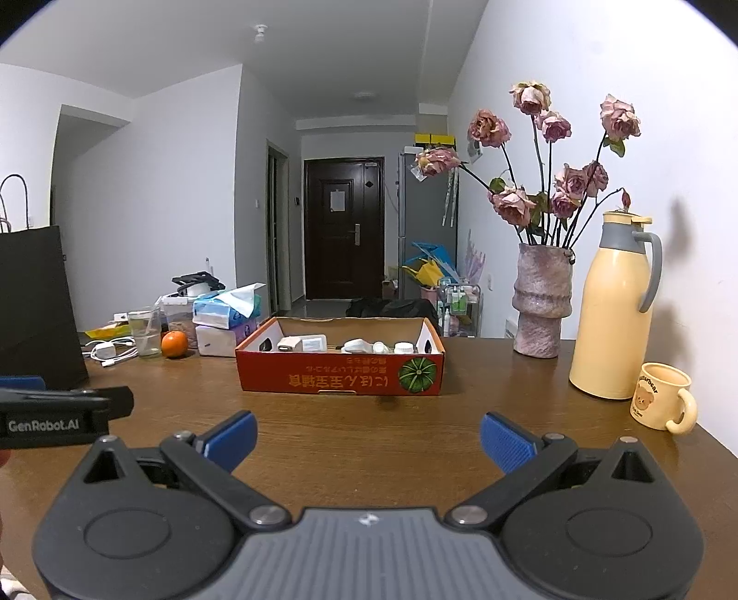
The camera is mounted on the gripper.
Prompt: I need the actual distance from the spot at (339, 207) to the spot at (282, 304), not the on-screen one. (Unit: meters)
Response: 1.68 m.

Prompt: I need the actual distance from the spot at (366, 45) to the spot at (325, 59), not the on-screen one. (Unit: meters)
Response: 0.47 m.

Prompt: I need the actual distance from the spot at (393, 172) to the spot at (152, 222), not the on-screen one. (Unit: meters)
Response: 3.26 m.

